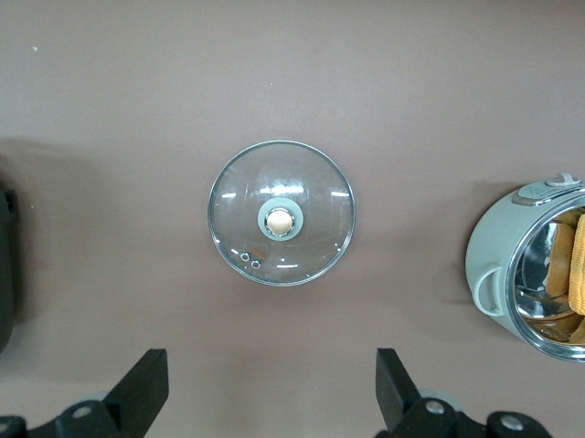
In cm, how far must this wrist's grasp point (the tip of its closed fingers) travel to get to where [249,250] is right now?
42.4

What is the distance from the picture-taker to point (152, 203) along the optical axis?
57.5 centimetres

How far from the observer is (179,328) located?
2.005 ft

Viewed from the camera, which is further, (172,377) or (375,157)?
(172,377)

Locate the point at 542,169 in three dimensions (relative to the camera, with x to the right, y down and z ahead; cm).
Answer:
(40.0, -8.7, 56.8)

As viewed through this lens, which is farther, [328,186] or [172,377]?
[172,377]

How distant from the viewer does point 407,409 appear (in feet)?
0.367

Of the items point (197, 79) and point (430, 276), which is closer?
point (197, 79)

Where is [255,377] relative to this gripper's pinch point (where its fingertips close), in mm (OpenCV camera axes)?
(-60, 212, 462)

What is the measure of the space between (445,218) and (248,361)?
41.7 cm

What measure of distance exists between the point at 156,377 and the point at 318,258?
0.458m

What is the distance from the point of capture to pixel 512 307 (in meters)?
0.480

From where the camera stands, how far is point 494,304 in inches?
20.27

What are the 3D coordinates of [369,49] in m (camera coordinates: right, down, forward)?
(0.113, -0.265, 0.537)

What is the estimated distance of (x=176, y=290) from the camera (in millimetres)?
600

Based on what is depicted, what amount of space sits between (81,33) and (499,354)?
2.834ft

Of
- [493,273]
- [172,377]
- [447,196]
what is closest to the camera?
[493,273]

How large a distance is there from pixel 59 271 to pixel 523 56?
0.823 meters

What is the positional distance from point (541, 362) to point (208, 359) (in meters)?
0.588

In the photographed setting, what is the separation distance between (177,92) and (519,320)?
23.55 inches

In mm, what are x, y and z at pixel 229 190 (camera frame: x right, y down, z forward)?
(-105, -53, 570)

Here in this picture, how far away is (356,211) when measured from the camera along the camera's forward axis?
22.80 inches

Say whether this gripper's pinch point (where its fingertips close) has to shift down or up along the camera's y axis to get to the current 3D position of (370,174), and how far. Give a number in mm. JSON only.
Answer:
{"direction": "up", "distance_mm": 140}

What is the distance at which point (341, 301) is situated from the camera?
1.982 ft

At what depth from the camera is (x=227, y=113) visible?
1.812ft

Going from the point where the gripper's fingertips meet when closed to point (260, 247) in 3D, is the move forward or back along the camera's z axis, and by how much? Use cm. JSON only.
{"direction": "forward", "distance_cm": 41.8}

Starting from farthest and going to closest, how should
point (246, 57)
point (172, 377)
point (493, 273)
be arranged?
point (172, 377) → point (246, 57) → point (493, 273)
